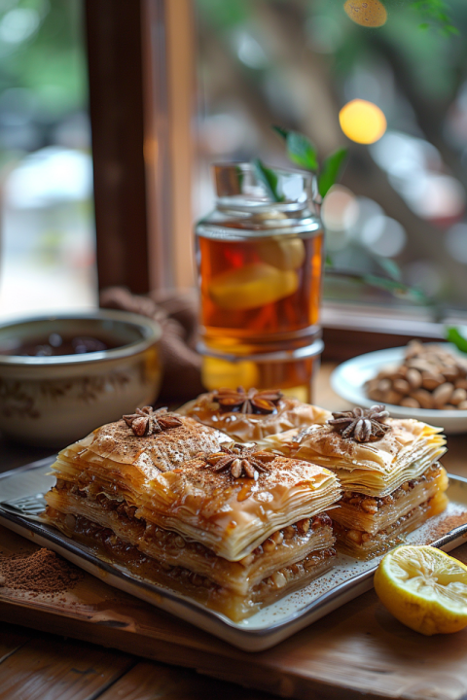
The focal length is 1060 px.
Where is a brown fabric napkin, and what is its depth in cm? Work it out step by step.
Location: (171, 338)
Edge pixels: (123, 287), (198, 393)
Apparent size = sqrt((198 - 123)^2 + (393 - 287)^2) = 130 px
Physical size ≈ 8.4 cm
Distance from the camera = focal length * physical size / apparent size = 1060 * 8.4 / 130 = 68.5 cm
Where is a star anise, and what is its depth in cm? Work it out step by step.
Location: (240, 461)
Edge pixels: (205, 459), (271, 461)
Apparent size = sqrt((271 - 205)^2 + (461 - 459)^2) = 66 px
Physical size ≈ 2.9 cm
Distance from the camera = focal length * physical size / apparent size = 1060 * 2.9 / 66 = 46.6 cm
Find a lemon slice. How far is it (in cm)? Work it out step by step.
Location: (252, 286)
Edge pixels: (209, 293), (298, 279)
Apparent size = sqrt((298 - 209)^2 + (293 - 279)^2) = 90 px
Physical size ≈ 5.0 cm
Distance from the camera = focal length * physical size / apparent size = 1060 * 5.0 / 90 = 58.9 cm
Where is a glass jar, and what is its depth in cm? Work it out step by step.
Location: (260, 276)
Edge pixels: (250, 163), (256, 387)
Apparent size = sqrt((256 - 250)^2 + (387 - 163)^2) = 224 px
Physical size ≈ 12.6 cm
Distance from the camera = focal length * physical size / apparent size = 1060 * 12.6 / 224 = 59.6 cm
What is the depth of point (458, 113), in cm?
78.7
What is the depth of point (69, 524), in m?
0.49
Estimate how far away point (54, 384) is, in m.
0.57
